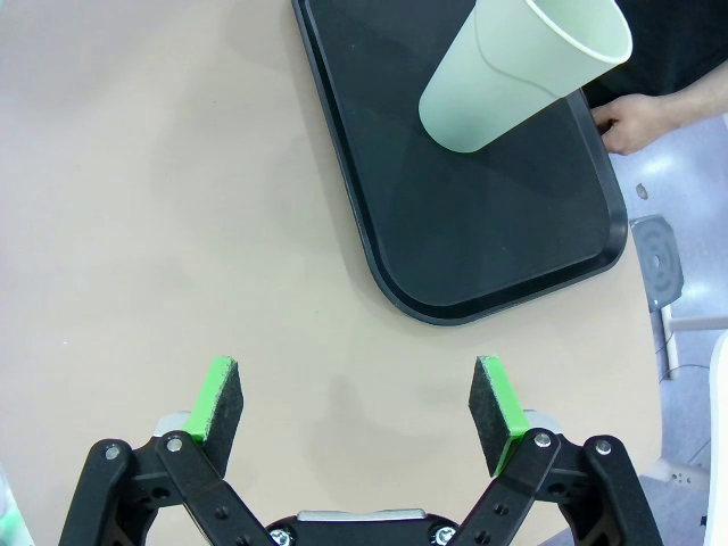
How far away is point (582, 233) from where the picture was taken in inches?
13.31

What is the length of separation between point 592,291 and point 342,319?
229 millimetres

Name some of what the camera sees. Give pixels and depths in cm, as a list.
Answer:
- tumbler [524, 67]: 19.0 cm

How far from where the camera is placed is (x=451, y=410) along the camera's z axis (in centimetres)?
29.2

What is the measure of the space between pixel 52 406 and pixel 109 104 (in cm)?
23.3

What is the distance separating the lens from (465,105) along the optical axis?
251mm

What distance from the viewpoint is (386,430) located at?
0.279 meters

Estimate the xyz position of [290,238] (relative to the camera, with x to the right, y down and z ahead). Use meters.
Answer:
(-0.052, -0.031, 0.280)

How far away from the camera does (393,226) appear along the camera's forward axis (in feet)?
0.968

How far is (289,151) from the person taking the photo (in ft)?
0.943

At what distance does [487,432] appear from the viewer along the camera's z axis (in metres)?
0.114

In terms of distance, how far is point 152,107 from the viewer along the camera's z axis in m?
0.266

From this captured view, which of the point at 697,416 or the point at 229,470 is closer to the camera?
the point at 229,470

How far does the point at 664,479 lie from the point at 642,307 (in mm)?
485

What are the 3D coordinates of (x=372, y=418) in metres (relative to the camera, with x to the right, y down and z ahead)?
(0.005, 0.095, 0.278)

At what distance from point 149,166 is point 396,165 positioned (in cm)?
18.4

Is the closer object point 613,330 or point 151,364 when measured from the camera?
point 151,364

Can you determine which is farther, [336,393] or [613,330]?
[613,330]
